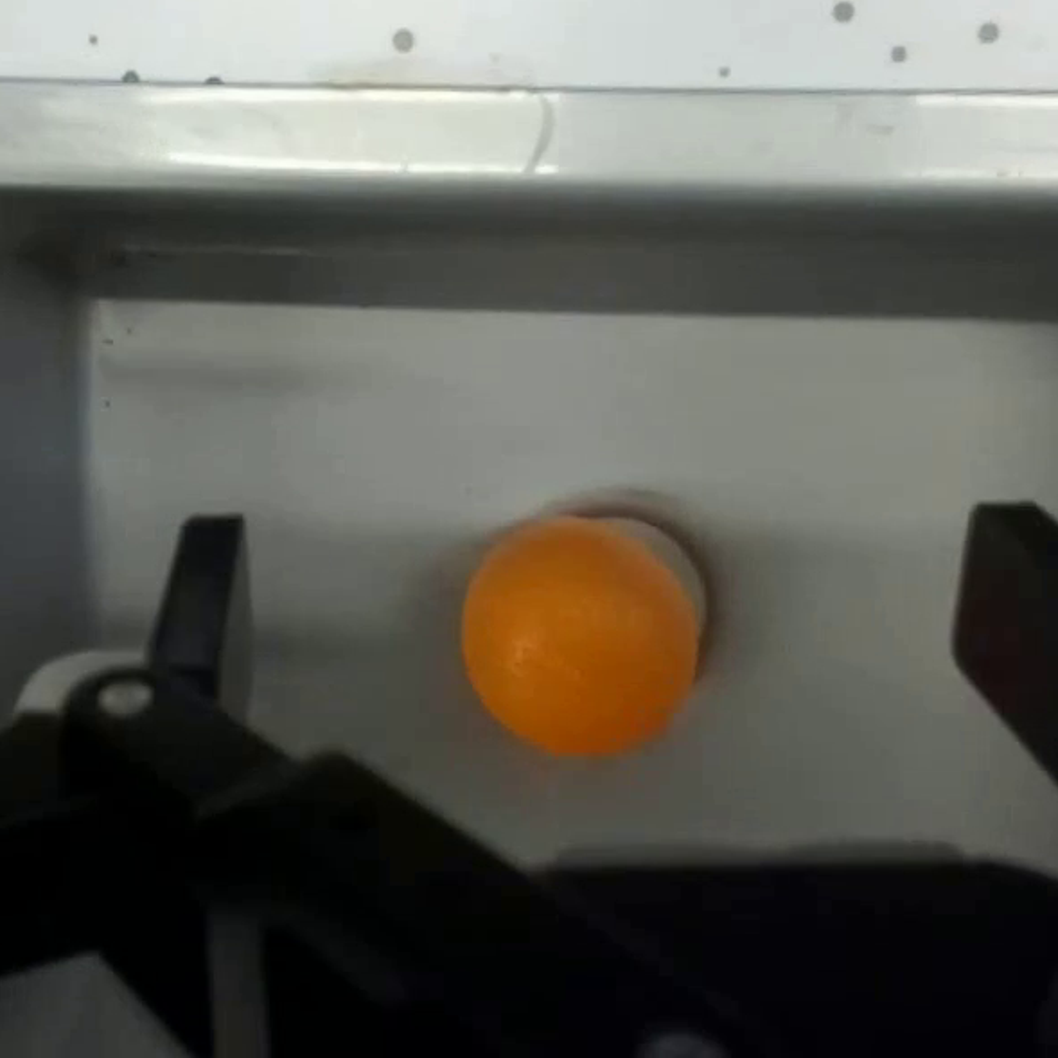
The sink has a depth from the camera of 19.0 cm.
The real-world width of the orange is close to 3.9 cm.
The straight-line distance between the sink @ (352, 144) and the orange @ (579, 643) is 8.3 cm.
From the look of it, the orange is 20.4 cm from the camera.
